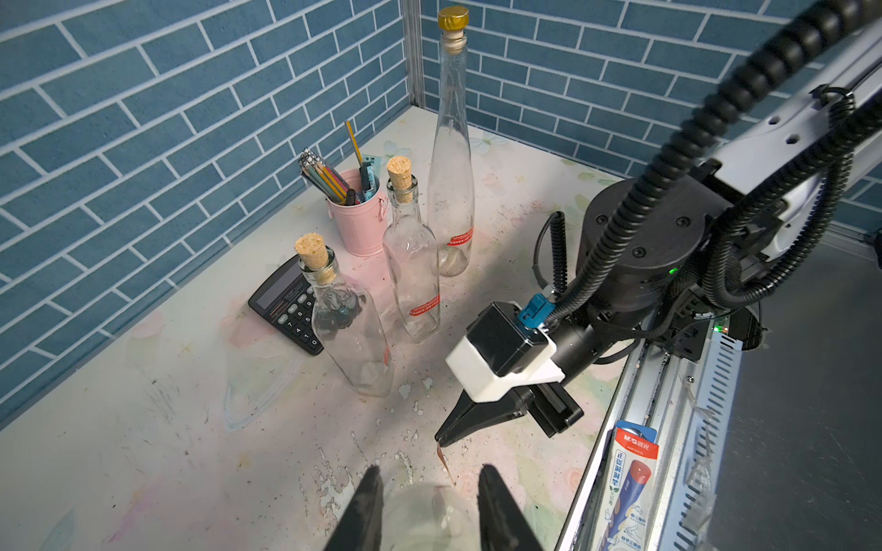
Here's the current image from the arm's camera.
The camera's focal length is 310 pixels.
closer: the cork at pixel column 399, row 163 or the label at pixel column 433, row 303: the cork
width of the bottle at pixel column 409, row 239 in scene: 0.061 m
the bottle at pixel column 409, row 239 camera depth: 0.342 m
